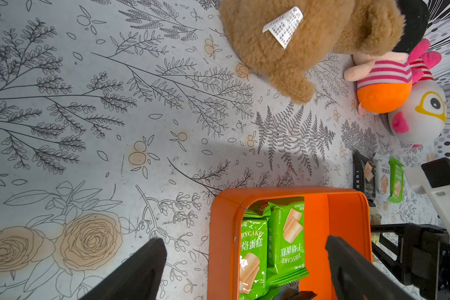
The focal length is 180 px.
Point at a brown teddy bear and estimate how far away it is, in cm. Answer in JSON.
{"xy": [338, 24], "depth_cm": 15.3}
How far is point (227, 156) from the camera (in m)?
0.195
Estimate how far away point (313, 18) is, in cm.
14.1
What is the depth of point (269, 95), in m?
0.232
